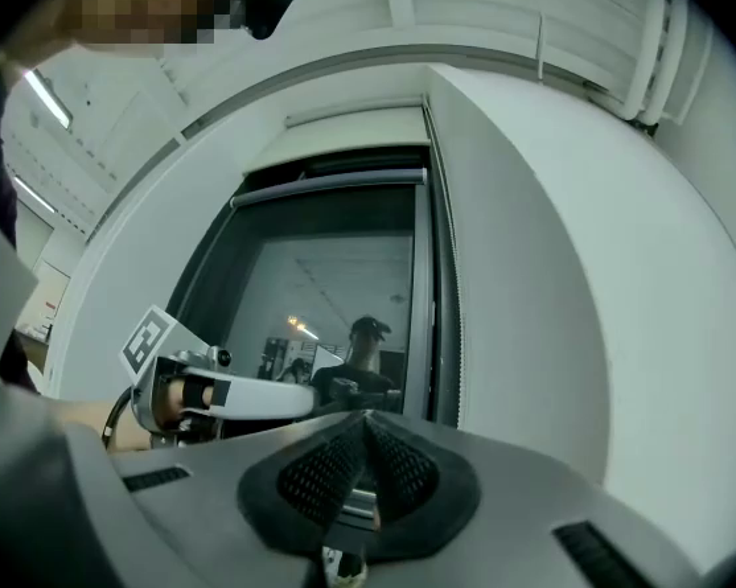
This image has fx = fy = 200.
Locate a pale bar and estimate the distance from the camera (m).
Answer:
<328, 188>, 0.561 m
